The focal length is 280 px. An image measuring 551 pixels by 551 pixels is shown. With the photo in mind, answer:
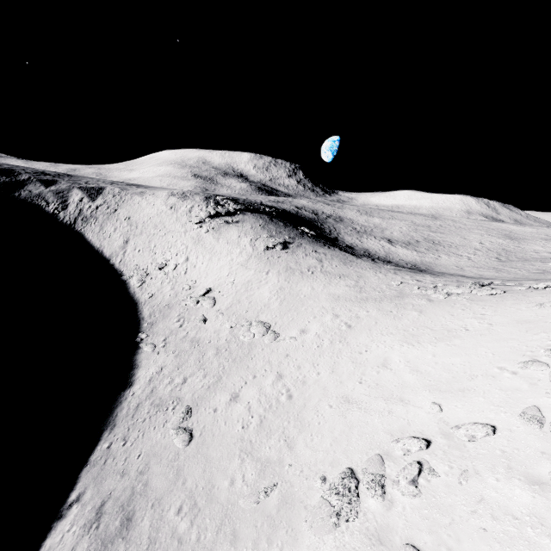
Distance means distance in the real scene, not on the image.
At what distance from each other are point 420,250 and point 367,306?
1456 inches

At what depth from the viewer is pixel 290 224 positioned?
171 feet

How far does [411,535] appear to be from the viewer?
8.03 meters

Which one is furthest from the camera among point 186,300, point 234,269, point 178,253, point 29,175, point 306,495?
point 29,175

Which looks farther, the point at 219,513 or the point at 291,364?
the point at 291,364

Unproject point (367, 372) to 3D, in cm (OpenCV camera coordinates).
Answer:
(543, 574, 1633)

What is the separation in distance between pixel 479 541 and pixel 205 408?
14.5m

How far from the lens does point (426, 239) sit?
62.9 metres

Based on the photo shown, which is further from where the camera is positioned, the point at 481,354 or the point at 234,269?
the point at 234,269

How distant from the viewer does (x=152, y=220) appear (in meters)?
44.2

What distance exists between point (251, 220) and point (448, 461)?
138ft

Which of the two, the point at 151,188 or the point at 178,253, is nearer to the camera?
the point at 178,253

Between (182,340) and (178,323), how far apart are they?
127 inches

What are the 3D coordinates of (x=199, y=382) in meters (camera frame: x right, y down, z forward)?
(-5.65, 7.95, 20.42)

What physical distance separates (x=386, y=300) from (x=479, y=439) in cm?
1542

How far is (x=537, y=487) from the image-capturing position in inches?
304

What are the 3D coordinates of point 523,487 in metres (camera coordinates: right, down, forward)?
(7.10, 6.07, 7.88)

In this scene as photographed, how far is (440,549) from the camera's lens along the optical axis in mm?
7410

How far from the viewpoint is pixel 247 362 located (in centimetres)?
2167

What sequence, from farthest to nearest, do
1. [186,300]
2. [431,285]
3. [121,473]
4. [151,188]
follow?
1. [151,188]
2. [186,300]
3. [431,285]
4. [121,473]

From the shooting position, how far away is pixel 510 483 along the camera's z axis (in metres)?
8.13

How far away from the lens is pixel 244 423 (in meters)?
15.8

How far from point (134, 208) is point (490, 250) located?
65687 millimetres
